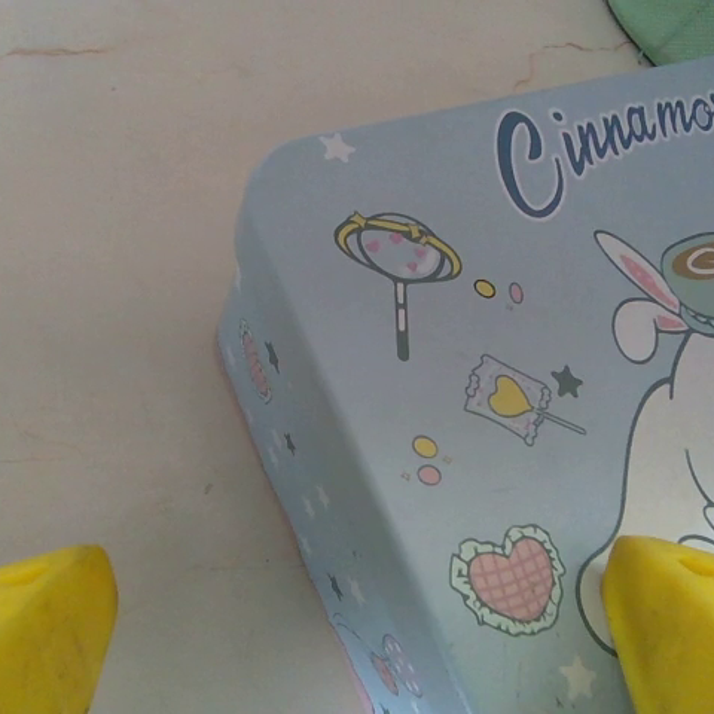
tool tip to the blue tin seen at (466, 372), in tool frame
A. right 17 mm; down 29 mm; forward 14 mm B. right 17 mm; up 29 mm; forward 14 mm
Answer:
B.
